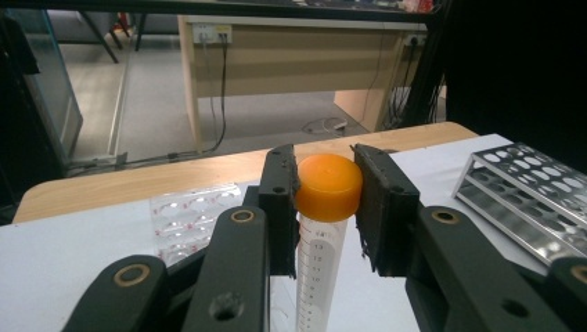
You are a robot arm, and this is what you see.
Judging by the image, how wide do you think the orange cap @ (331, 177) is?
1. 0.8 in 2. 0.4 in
1
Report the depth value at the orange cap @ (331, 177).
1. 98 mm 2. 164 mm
1
